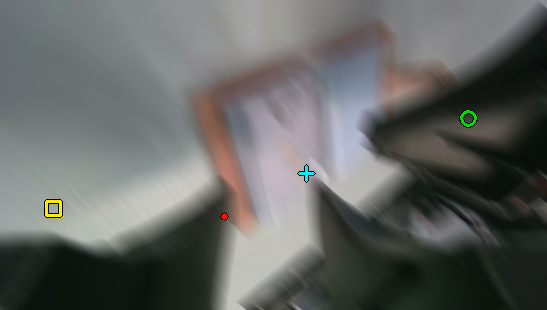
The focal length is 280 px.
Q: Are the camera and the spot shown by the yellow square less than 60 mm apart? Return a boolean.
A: False
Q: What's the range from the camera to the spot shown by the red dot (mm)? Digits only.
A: 121
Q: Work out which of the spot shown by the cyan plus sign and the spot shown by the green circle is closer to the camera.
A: spot shown by the green circle
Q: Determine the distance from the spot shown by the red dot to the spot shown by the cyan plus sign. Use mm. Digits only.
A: 96
